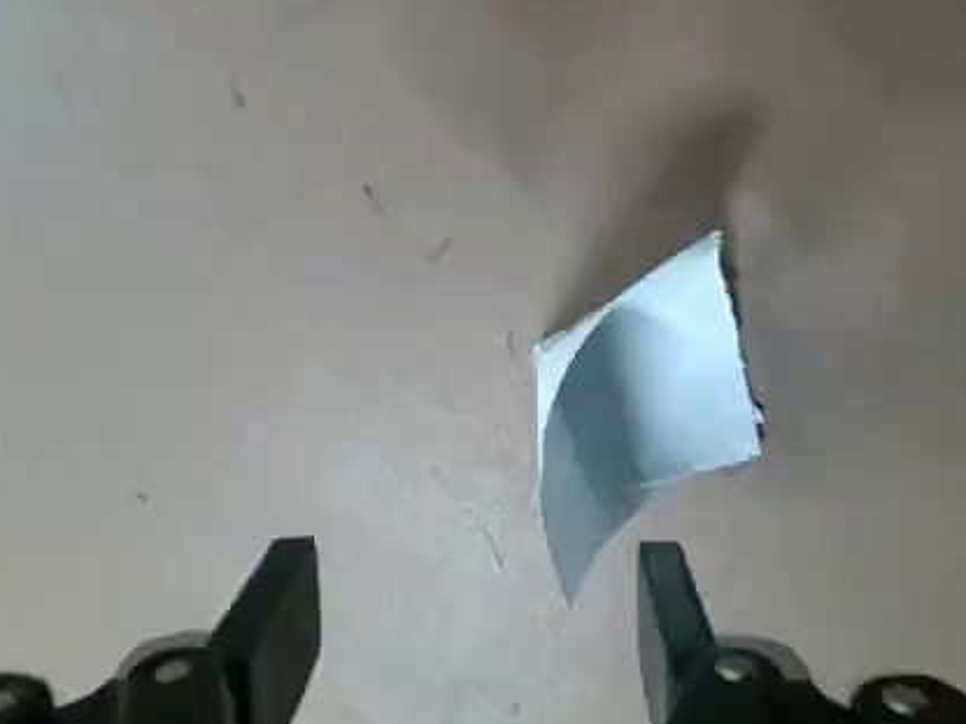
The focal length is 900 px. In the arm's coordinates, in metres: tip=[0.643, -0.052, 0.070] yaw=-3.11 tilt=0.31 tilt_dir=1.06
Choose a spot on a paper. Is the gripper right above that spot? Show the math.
Paper: at (650, 389)
Going straight down, the gripper lands at: (534, 411)
Offset right in the image ≈ 0.026 m
Offset up in the image ≈ 0.003 m
Image right, in the arm's axes = (cos(yaw), sin(yaw)) = (cos(-3.11), sin(-3.11)) = (-1.000, -0.032)
Image up, in the arm's axes = (-sin(yaw), cos(yaw)) = (0.032, -1.000)
Move = offset right × image right + offset up × image up = 0.026 × (-1.000, -0.032) + 0.003 × (0.032, -1.000) = (-0.026, -0.004) m
Target = tip + move = (0.643, -0.052) + (-0.026, -0.004) = (0.617, -0.056) m
Distance to move = √((-0.026)² + (-0.004)²) = 0.026 m
Lined up (within 0.02 m)? 0.026 ≥ 0.02, so no
